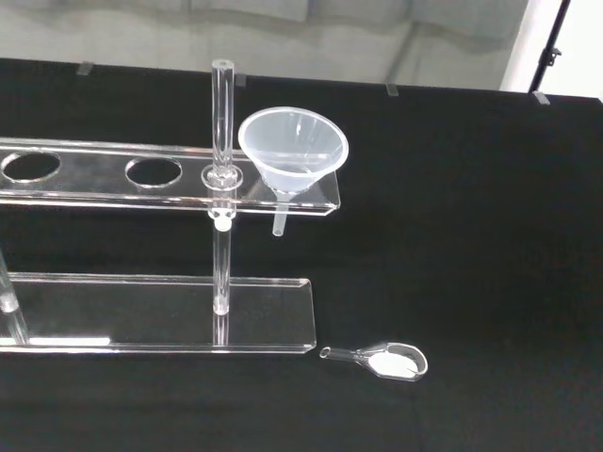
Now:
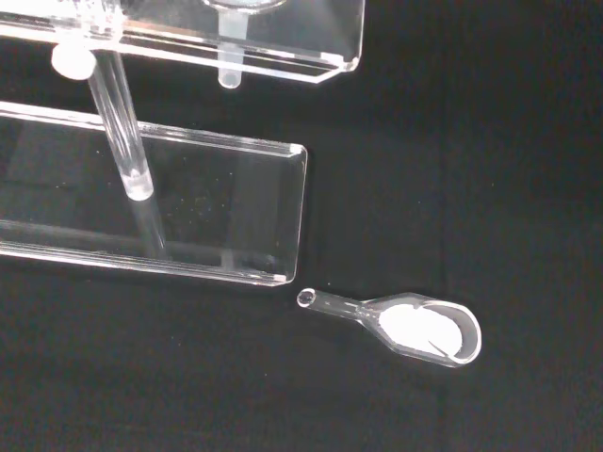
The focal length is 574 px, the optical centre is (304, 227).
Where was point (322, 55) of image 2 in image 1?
[325, 204]
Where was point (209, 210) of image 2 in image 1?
[260, 317]
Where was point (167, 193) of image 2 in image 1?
[236, 310]
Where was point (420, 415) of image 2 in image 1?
[402, 407]
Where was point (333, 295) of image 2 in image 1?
[339, 349]
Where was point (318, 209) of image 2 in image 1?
[322, 310]
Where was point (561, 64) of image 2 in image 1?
[444, 223]
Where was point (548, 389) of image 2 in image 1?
[472, 387]
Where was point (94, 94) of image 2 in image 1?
[215, 246]
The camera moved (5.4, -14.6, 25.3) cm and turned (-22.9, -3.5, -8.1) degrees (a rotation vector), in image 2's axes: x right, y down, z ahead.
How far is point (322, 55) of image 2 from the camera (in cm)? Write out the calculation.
Same point in image 1: (325, 204)
Lens distortion: small
Without the rotation = (325, 204) rotated by (22.9, 3.5, 8.1) degrees = (386, -37)
Parallax in y = -37 - 55 = -92 px
Pixels from centre = -37 - 227 = -264 px
Depth = (focal length * move down - pixels from centre * move ahead) / parallax = (574 * (-14.6) - (-264) * 25.3) / (-92) = (-8380.4 - (-6679.2)) / (-92) = -1701.2 / (-92) = 18.5 cm
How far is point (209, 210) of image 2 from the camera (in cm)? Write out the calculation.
Same point in image 1: (260, 317)
Lens distortion: small
Without the rotation = (260, 317) rotated by (22.9, 3.5, 8.1) degrees = (299, 80)
Parallax in y = 80 - 210 = -130 px
Pixels from centre = 80 - 227 = -147 px
Depth = (focal length * move down - pixels from centre * move ahead) / parallax = (574 * (-14.6) - (-147) * 25.3) / (-130) = (-8380.4 - (-3719.1)) / (-130) = -4661.3 / (-130) = 35.9 cm
